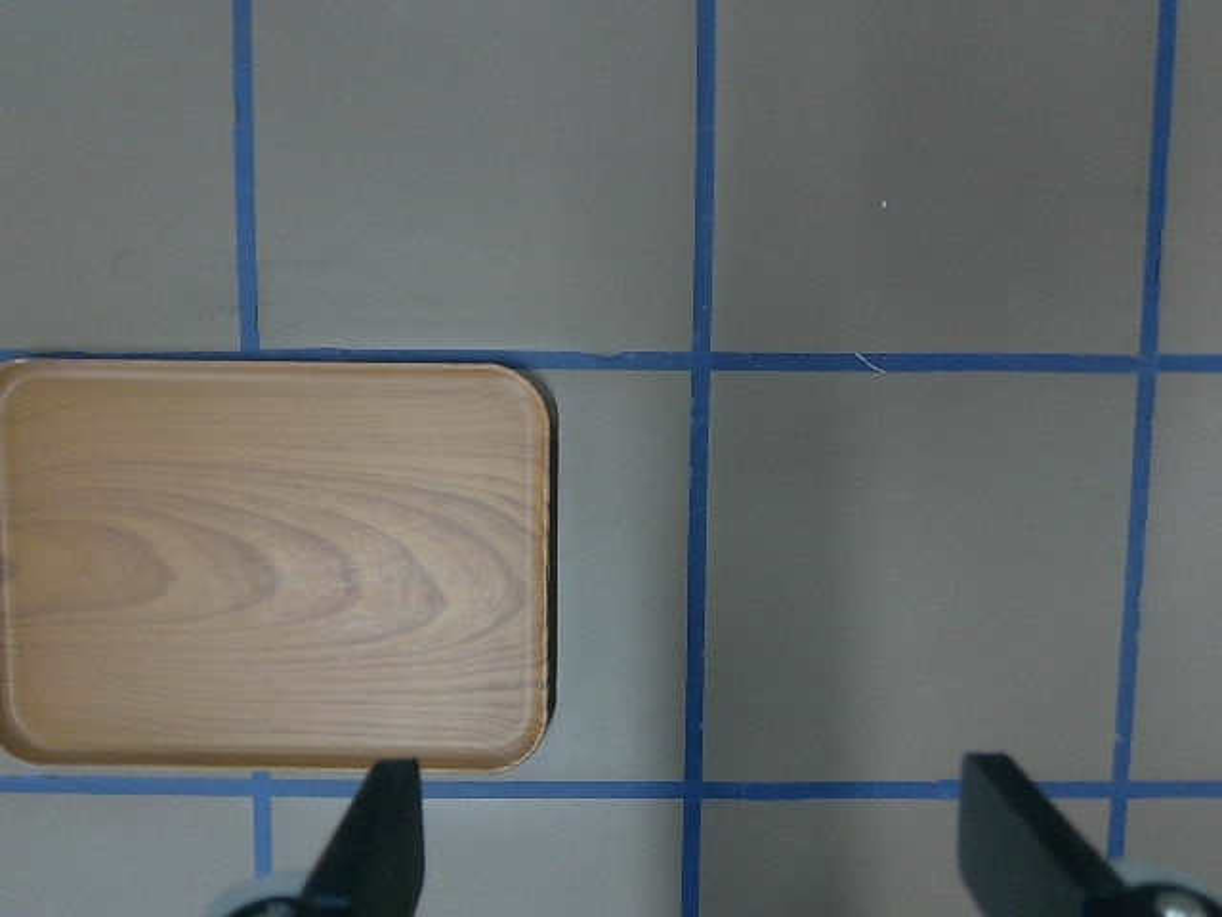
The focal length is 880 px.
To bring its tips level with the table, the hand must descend 32.7cm.
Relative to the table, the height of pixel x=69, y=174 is 0.0cm.
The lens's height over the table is 48.2cm.
